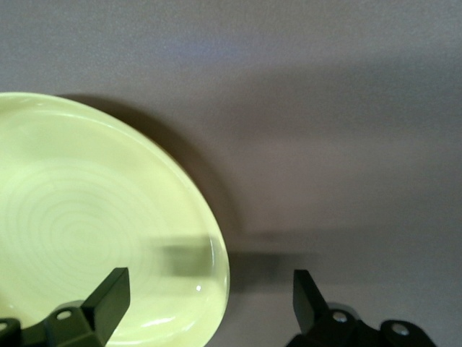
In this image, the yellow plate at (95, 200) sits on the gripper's left.
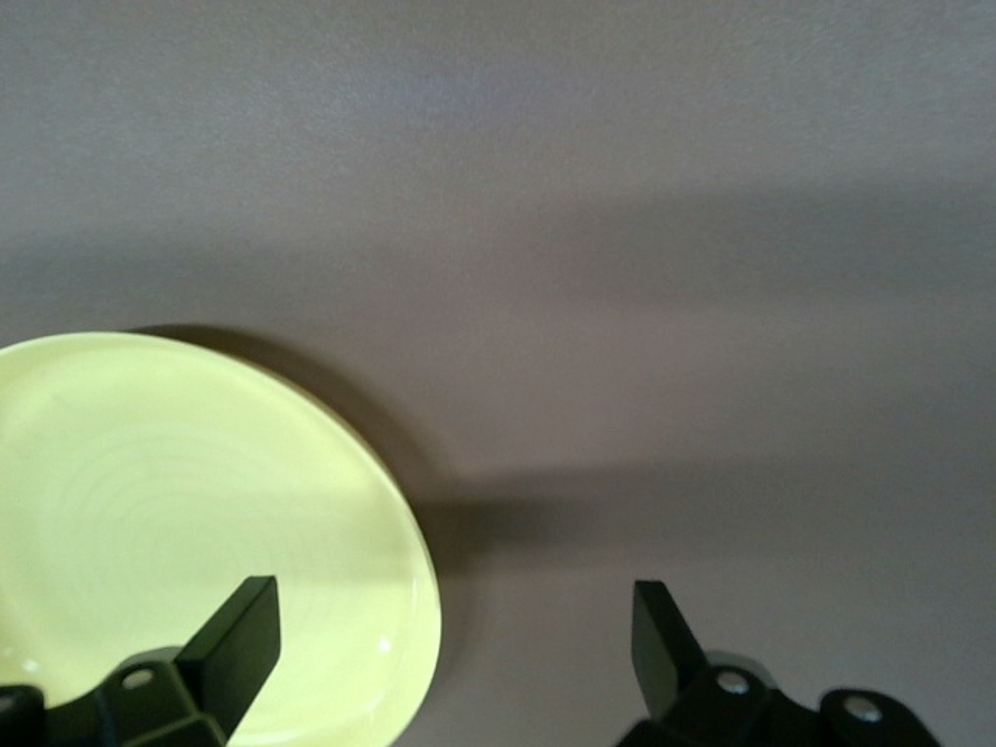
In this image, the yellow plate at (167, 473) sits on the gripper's left.
